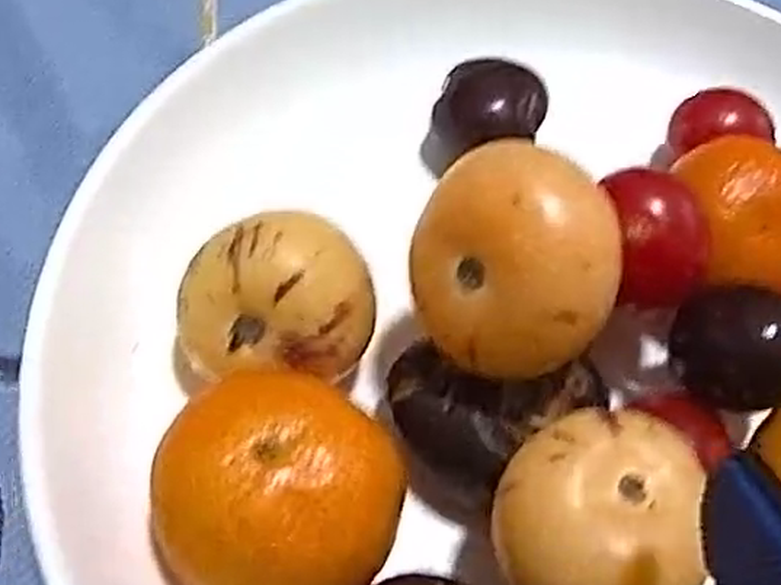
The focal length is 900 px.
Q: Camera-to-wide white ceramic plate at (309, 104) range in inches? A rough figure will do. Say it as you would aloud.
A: nine inches
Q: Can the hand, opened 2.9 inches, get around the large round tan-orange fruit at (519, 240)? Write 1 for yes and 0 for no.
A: 1
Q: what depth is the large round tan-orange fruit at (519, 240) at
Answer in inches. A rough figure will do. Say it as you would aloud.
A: six inches
